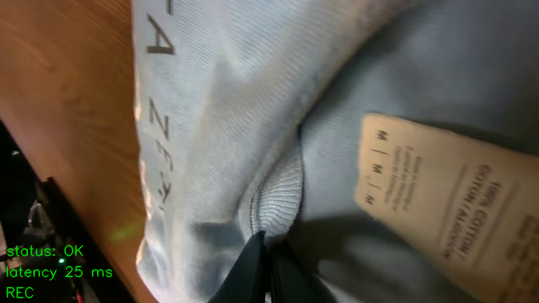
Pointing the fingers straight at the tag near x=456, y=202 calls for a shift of 4 centimetres to the right and 4 centimetres up.
